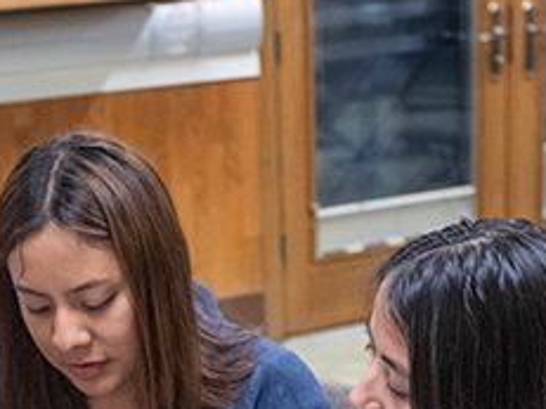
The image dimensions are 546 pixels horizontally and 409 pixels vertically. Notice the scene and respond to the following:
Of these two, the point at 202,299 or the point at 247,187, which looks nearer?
the point at 202,299

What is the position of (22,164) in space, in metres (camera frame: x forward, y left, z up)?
(1.55, 0.31, 0.05)

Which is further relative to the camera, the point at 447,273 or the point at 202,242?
the point at 202,242

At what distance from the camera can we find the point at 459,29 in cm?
485

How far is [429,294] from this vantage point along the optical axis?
1132 mm

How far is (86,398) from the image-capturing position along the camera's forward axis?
1.59 m

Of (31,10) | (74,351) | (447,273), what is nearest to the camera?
(447,273)

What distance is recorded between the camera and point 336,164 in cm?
471

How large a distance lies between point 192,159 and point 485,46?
130 cm

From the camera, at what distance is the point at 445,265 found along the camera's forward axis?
1.15 metres

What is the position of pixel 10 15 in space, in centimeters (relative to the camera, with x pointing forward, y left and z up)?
(373, 77, 55)

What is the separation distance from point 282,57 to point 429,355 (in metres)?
3.34

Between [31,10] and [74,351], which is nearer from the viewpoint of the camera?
[74,351]

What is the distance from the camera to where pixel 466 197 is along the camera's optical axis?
4925 millimetres

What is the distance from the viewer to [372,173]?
4.81 m

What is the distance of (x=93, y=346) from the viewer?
58.3 inches

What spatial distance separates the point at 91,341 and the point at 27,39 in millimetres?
2444

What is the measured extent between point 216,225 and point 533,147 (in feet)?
4.49

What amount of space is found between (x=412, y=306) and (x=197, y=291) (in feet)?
1.89

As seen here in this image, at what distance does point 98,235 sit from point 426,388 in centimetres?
50

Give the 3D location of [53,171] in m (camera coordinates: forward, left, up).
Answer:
(1.51, 0.26, 0.04)

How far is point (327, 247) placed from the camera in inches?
183

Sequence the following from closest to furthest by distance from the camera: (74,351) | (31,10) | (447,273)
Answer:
1. (447,273)
2. (74,351)
3. (31,10)
